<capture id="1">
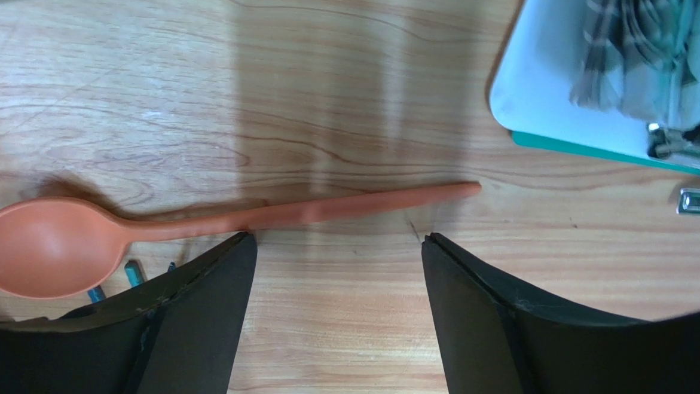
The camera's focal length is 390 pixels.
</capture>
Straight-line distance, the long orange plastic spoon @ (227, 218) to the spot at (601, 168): 14cm.
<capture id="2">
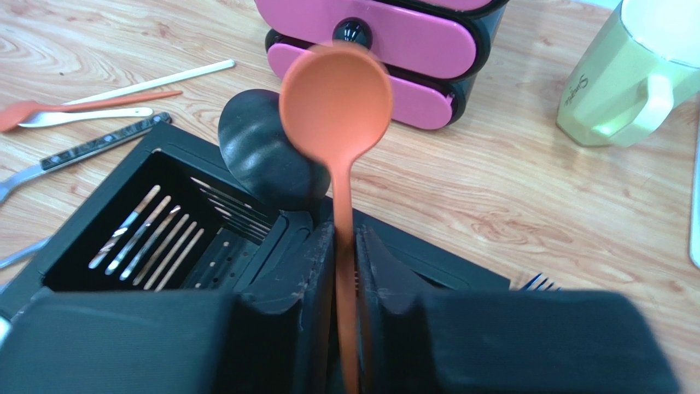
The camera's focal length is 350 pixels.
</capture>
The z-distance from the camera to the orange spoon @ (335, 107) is 12cm.
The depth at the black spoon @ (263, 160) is 13cm.
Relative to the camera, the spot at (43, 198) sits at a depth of 31cm.
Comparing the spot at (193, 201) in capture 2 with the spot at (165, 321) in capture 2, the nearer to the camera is the spot at (165, 321) in capture 2.
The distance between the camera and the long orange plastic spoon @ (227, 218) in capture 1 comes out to 14cm.
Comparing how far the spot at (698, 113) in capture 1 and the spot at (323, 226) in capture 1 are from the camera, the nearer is the spot at (698, 113) in capture 1.
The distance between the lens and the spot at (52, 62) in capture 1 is 11cm.
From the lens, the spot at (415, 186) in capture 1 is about 15cm away.
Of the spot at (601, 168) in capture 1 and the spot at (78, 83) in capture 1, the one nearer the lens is the spot at (78, 83) in capture 1.
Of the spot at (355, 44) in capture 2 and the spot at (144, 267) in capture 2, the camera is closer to the spot at (144, 267) in capture 2.
